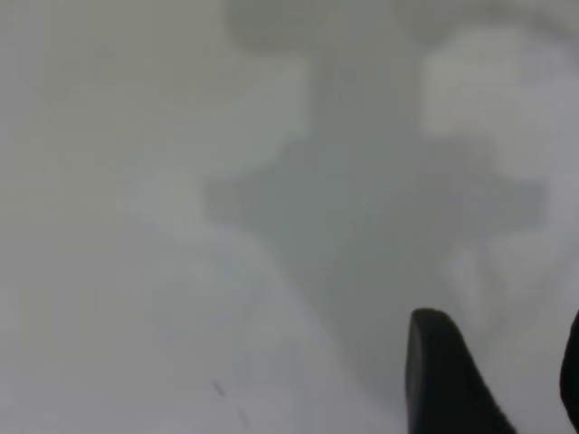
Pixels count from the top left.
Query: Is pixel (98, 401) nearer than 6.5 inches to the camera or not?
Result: no
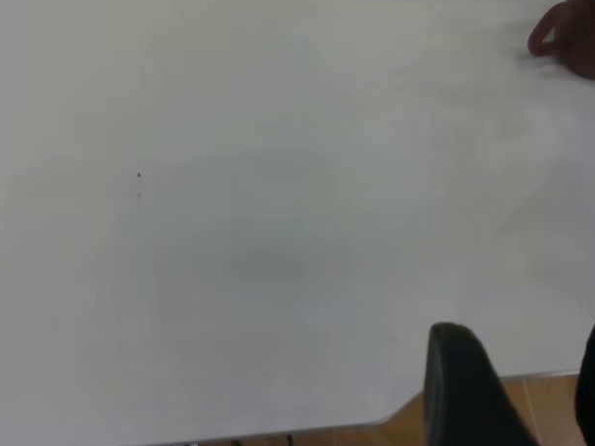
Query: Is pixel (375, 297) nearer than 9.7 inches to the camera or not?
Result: no
